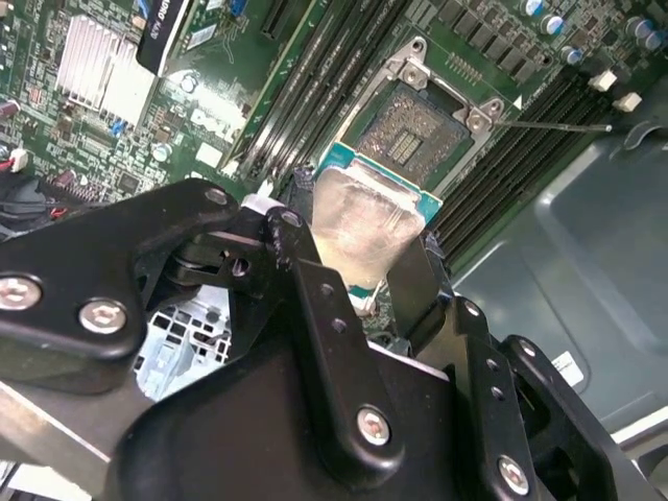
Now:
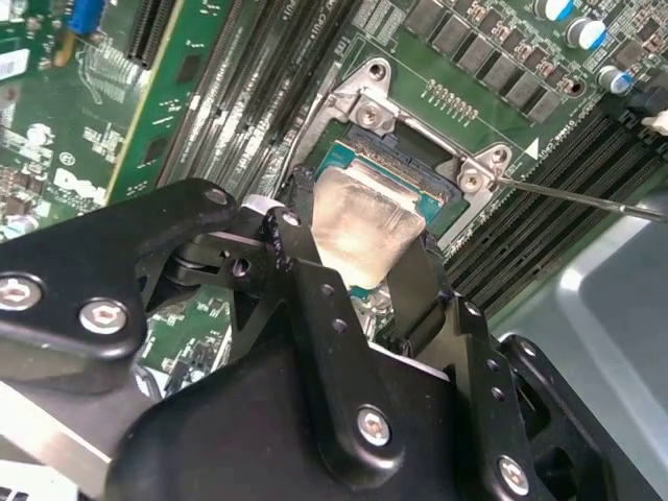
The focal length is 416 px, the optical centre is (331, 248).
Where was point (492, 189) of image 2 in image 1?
[490, 130]
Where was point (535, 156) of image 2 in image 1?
[520, 107]
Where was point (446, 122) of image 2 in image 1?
[460, 82]
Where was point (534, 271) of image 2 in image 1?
[519, 193]
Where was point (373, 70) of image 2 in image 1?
[415, 45]
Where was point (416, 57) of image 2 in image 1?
[443, 38]
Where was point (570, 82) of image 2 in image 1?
[542, 57]
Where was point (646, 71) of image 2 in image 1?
[591, 50]
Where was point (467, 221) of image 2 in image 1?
[472, 155]
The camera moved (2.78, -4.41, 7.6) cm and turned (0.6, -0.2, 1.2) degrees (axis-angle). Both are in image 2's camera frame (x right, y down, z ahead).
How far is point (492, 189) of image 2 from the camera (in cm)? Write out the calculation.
Match in image 1: (490, 130)
Lens distortion: small
With the camera's turn undone = (490, 130) rotated by (-0.6, 0.2, -1.2) degrees = (489, 131)
Parallax in y = 131 - 189 = -58 px
Pixels from centre = 131 - 248 = -117 px
Depth = (focal length * move down - pixels from centre * move ahead) / parallax = (416 * (-4.41) - (-117) * 7.6) / (-58) = (-1834.56 - (-889.2)) / (-58) = -945.36 / (-58) = 16.3 cm
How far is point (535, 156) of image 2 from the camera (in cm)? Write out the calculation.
Match in image 1: (520, 107)
Lens distortion: small
With the camera's turn undone = (520, 107) rotated by (-0.6, 0.2, -1.2) degrees = (518, 108)
Parallax in y = 108 - 156 = -48 px
Pixels from centre = 108 - 248 = -140 px
Depth = (focal length * move down - pixels from centre * move ahead) / parallax = (416 * (-4.41) - (-140) * 7.6) / (-48) = (-1834.56 - (-1064)) / (-48) = -770.56 / (-48) = 16.1 cm
